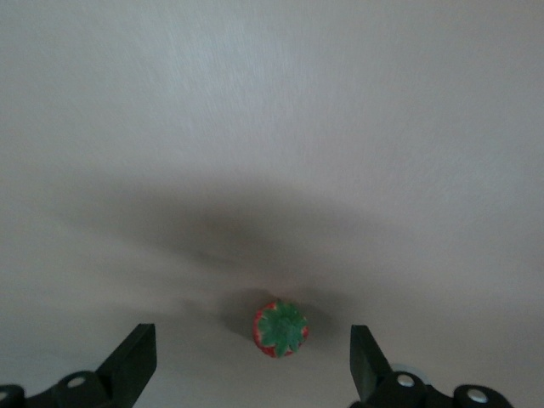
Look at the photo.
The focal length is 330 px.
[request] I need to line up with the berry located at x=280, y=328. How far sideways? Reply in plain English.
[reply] Close to 0.5in right.
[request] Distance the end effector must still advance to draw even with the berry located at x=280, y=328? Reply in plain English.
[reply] Something like 0.9in.
